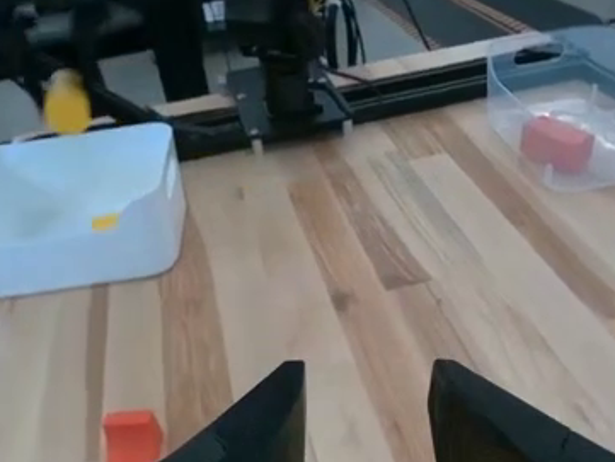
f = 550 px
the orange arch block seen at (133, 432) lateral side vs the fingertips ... Left
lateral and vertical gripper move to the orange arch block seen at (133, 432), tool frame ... Left by 12.3 cm, down by 13.9 cm
